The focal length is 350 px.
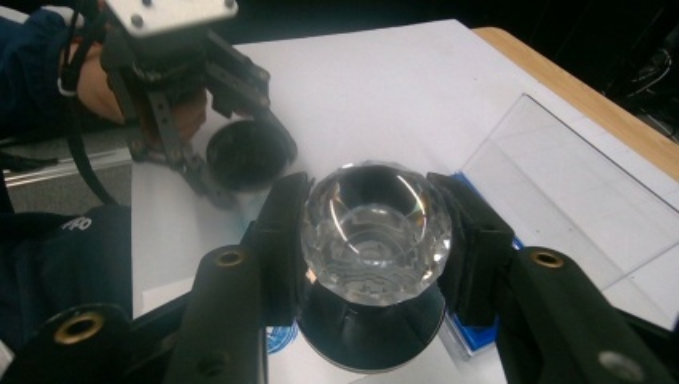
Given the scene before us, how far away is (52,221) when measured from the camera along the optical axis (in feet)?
1.068

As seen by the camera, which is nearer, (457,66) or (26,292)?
(26,292)

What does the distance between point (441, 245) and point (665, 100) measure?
210.1cm

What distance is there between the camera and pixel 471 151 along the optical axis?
0.358 meters

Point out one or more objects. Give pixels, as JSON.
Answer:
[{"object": "faceted clear jar", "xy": [373, 232]}]

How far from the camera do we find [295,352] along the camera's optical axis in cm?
21.8

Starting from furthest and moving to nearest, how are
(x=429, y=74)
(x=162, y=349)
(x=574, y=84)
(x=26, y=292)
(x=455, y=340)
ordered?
(x=574, y=84)
(x=429, y=74)
(x=26, y=292)
(x=455, y=340)
(x=162, y=349)

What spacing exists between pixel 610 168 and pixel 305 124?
10.40 inches

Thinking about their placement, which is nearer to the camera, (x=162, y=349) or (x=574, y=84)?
(x=162, y=349)

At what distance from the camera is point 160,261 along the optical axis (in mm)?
255

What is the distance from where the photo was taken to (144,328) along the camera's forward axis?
0.062 m

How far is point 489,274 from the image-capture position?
3.01 inches

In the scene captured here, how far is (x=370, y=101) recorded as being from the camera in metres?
0.405

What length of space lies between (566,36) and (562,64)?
0.121 metres

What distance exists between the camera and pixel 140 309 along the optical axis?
229 mm

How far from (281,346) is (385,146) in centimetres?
21.5

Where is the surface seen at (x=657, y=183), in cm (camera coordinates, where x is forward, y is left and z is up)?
(34.6, -31.9, 0.9)

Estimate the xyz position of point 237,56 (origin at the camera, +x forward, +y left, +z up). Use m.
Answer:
(0.247, 0.072, 0.096)
